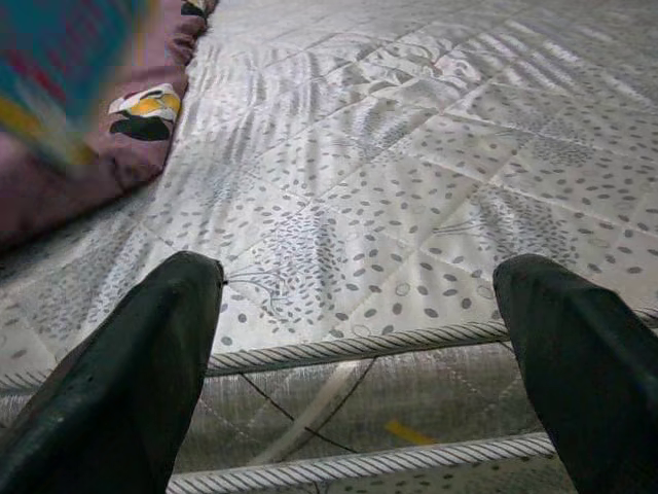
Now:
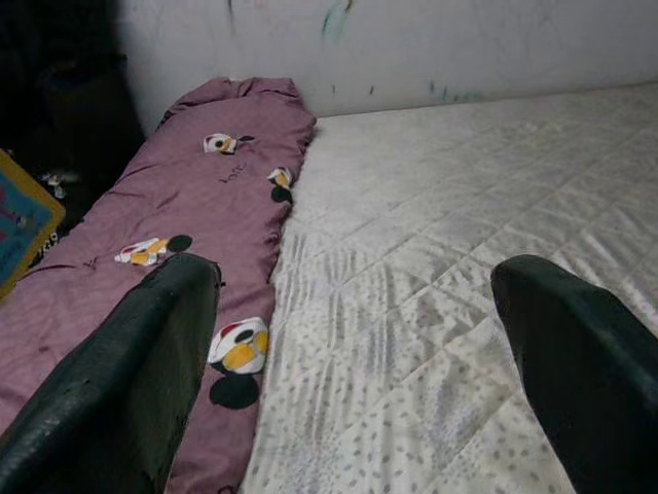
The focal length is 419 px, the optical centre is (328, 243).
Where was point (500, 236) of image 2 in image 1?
[427, 28]
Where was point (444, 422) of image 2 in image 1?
[372, 133]
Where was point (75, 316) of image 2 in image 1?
out of view
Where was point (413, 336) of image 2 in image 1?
[339, 89]
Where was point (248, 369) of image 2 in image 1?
[155, 114]
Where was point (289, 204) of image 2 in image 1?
[203, 22]
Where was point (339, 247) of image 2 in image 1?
[260, 48]
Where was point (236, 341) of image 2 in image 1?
[143, 98]
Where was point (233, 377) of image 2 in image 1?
[138, 120]
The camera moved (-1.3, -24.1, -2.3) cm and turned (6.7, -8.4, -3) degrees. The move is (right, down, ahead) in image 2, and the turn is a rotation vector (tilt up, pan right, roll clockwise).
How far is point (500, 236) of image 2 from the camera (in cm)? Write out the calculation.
In image 1: (427, 28)
Lens distortion: small
Corrected for the turn = (427, 28) rotated by (-6.7, 8.4, 3) degrees = (498, 85)
Shift in y = 85 - 236 = -151 px
Pixels from centre = 85 - 243 = -158 px
Depth = (focal length * move down - pixels from centre * move ahead) / shift = (419 * (-24.1) - (-158) * (-2.3)) / (-151) = (-10097.9 - 363.4) / (-151) = -10461.3 / (-151) = 69.3 cm
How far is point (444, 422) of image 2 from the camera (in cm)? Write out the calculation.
In image 1: (372, 133)
Lens distortion: small
Corrected for the turn = (372, 133) rotated by (-6.7, 8.4, 3) degrees = (438, 186)
Shift in y = 186 - 422 = -236 px
Pixels from centre = 186 - 243 = -57 px
Depth = (focal length * move down - pixels from centre * move ahead) / shift = (419 * (-24.1) - (-57) * (-2.3)) / (-236) = (-10097.9 - 131.1) / (-236) = -10229 / (-236) = 43.3 cm
